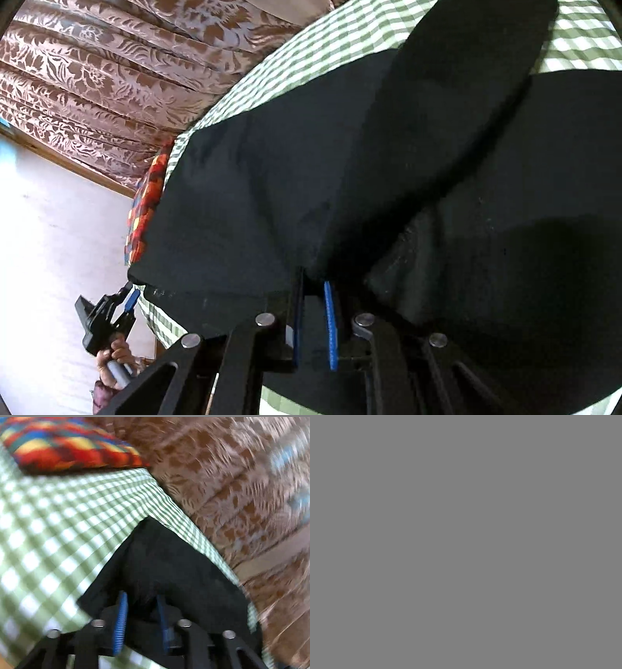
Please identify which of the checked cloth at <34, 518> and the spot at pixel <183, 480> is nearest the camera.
the checked cloth at <34, 518>
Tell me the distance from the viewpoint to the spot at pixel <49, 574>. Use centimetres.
11.9 centimeters
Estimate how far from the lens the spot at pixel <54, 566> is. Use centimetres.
12.7 centimeters
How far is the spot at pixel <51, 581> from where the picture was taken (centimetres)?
11.6 centimeters
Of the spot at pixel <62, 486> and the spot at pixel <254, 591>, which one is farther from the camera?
the spot at pixel <254, 591>
